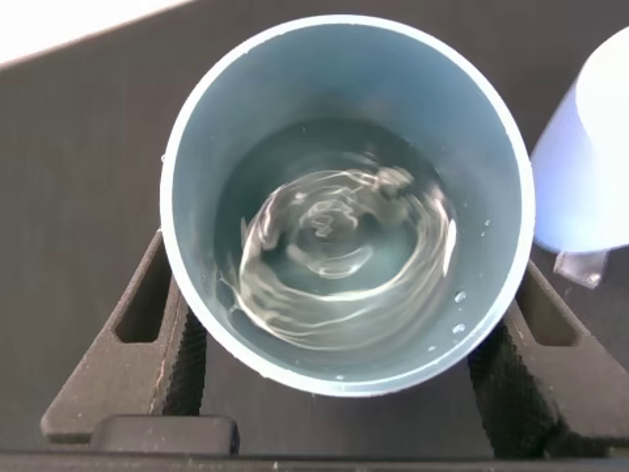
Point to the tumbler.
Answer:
[186, 197]

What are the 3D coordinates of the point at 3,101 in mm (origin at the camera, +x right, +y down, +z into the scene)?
(-254, -110, 327)

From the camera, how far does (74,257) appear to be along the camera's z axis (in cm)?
27.5

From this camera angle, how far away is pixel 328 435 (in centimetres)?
22.6

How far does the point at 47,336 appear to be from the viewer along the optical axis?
0.258 meters

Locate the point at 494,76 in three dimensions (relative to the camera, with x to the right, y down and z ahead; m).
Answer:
(0.122, -0.108, 0.293)

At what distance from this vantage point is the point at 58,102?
12.65 inches

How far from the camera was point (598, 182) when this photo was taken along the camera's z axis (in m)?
0.178

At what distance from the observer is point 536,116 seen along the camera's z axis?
0.928 ft

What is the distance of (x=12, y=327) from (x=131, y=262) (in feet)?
0.288

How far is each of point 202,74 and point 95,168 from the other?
106 mm

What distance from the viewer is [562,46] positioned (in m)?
0.299

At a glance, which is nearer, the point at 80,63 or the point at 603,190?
the point at 603,190

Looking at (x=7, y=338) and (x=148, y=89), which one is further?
(x=148, y=89)

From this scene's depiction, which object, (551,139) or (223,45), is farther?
(223,45)

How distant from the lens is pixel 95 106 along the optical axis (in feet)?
1.038

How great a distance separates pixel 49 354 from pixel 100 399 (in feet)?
0.755

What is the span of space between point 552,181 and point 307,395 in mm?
164
